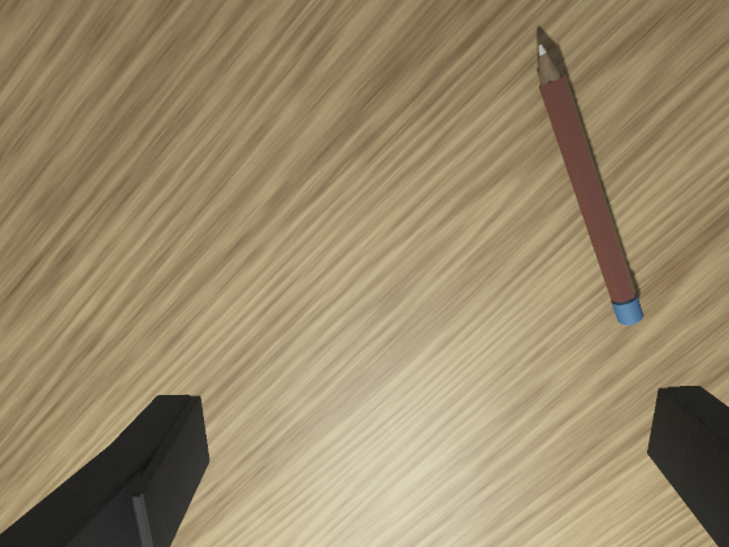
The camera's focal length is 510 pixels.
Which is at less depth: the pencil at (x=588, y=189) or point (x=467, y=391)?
pencil at (x=588, y=189)
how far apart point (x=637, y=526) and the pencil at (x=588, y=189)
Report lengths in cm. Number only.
16.5
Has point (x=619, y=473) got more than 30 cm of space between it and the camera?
no
